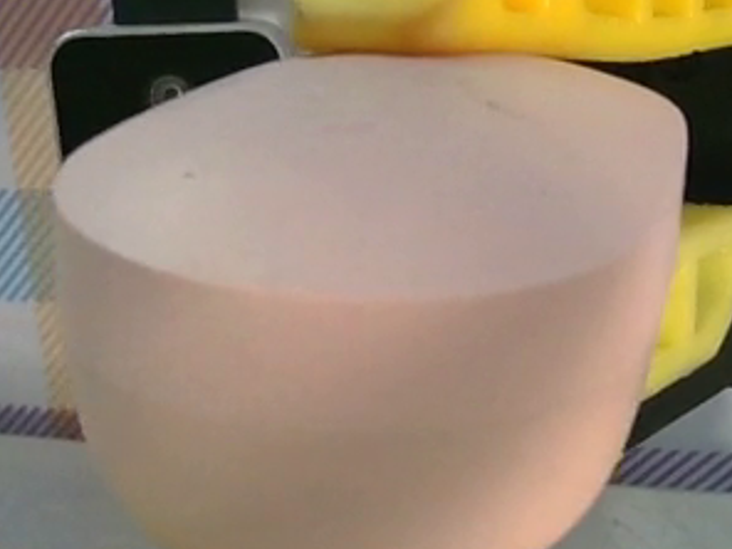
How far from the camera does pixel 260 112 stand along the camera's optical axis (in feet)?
0.214

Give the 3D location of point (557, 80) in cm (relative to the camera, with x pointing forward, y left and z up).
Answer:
(7.7, -1.5, 1.6)

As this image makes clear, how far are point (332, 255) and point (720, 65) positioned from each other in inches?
4.30

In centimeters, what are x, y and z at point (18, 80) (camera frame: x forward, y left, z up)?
(70.7, 24.9, 14.0)

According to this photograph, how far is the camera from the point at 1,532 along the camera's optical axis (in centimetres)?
57.7

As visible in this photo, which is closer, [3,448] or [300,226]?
[300,226]

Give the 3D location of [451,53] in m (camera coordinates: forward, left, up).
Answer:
(0.082, -0.007, 0.019)

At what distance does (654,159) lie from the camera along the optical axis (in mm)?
65

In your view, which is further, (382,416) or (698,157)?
(698,157)

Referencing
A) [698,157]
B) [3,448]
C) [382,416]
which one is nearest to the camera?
[382,416]

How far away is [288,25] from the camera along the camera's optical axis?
181 mm

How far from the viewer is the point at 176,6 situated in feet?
0.580

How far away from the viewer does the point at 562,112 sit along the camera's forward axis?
0.226 feet

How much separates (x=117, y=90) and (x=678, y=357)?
4.12 inches

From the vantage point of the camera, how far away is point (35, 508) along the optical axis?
601mm

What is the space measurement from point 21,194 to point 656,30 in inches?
27.41

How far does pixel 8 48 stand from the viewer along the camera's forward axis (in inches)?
27.63

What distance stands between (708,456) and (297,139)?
646mm

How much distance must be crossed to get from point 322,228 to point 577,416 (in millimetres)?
17

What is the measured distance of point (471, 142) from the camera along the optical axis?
0.203 feet

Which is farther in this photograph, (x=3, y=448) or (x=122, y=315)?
(x=3, y=448)

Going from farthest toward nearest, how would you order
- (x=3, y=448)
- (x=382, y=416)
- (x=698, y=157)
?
(x=3, y=448)
(x=698, y=157)
(x=382, y=416)
